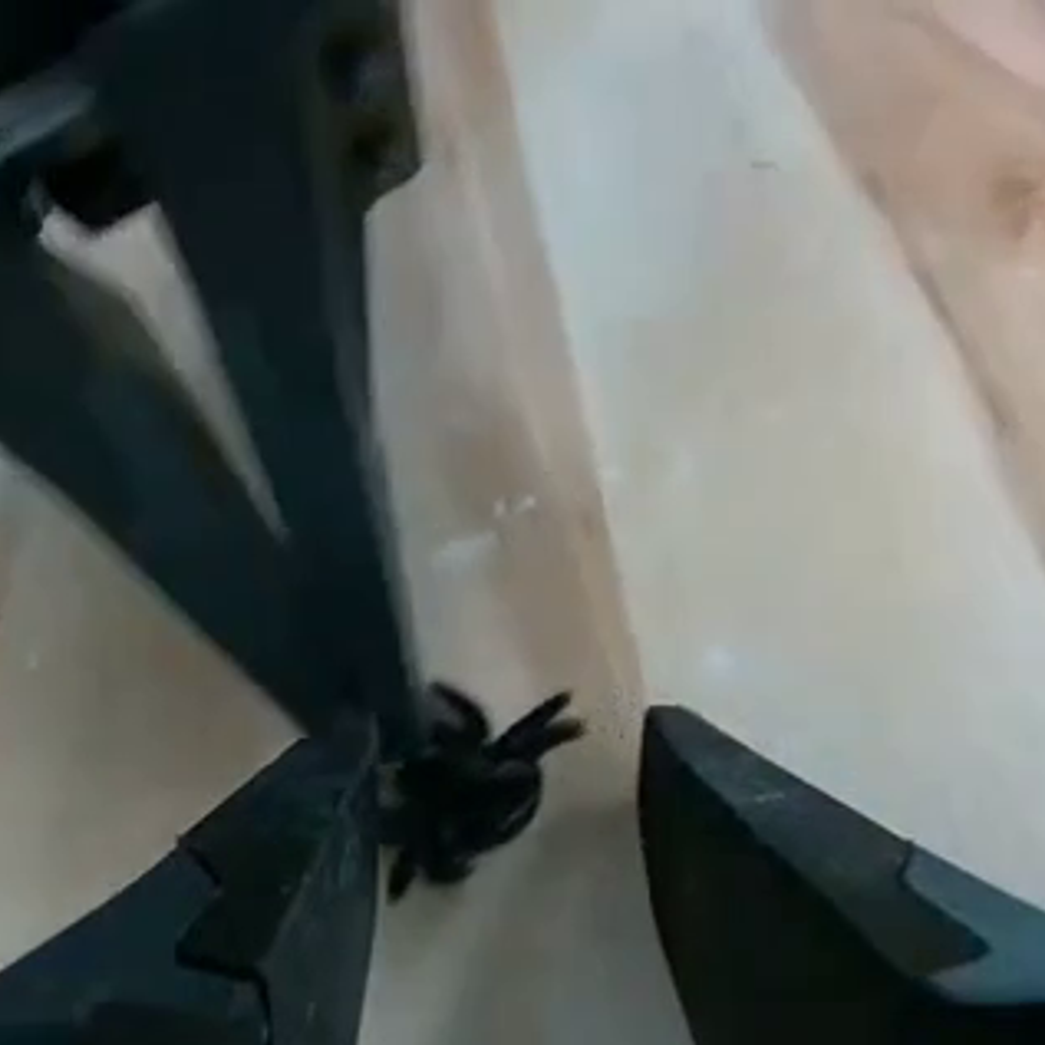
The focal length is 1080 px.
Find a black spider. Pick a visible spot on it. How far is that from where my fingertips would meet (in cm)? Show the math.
Where the fingertips would meet: at (530, 771), depth ≈ 10.9 cm
Black spider: at (463, 802), depth ≈ 11.2 cm
Forward = object depth − fingertip depth = 11.2 − 10.9 = 0.3 cm
Right of the fingertips ≈ -0.7 cm
Down from the fingertips ≈ 0.4 cm
Total distance = √(forward² + right² + down²) = √(0.3² + (-0.7)² + 0.4²) = 0.9 cm
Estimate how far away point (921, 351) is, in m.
0.130
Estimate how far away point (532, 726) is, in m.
0.117
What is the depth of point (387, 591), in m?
0.111
